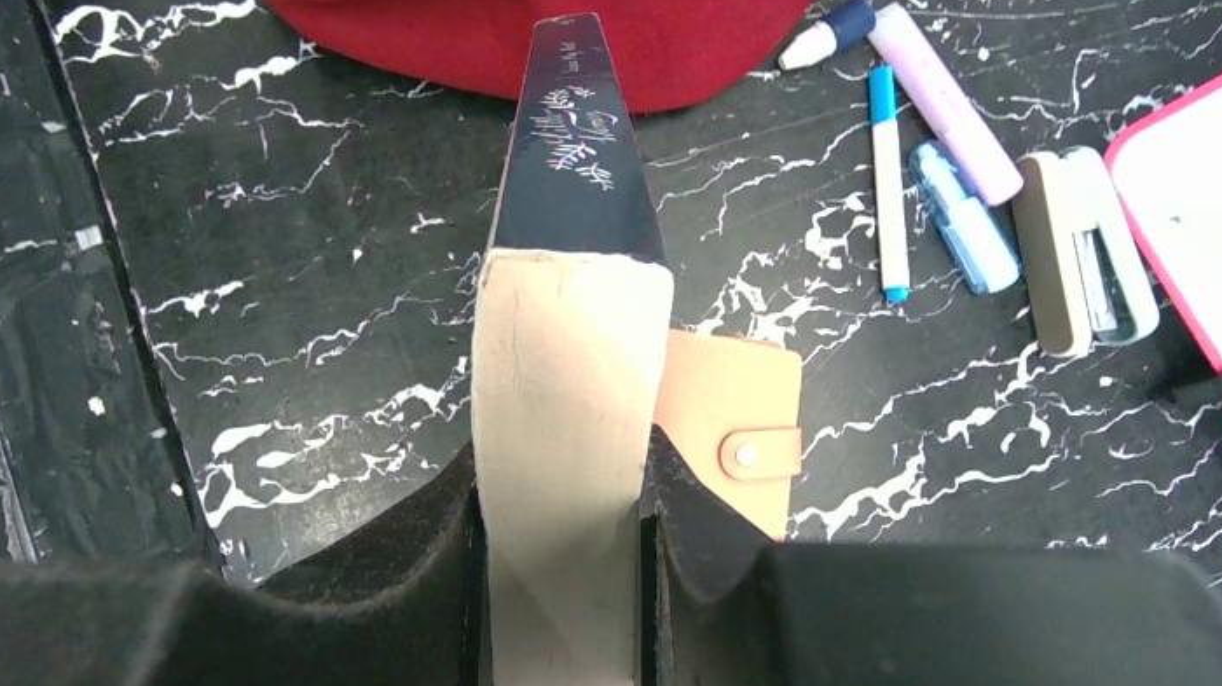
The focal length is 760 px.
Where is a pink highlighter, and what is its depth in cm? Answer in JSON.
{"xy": [922, 74], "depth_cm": 38.7}
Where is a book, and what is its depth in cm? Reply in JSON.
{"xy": [576, 278], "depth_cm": 8.5}
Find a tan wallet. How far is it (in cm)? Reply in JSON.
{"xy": [732, 376], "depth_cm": 35.1}
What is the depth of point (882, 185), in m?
0.387
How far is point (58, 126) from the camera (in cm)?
34.0
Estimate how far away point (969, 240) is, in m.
0.384
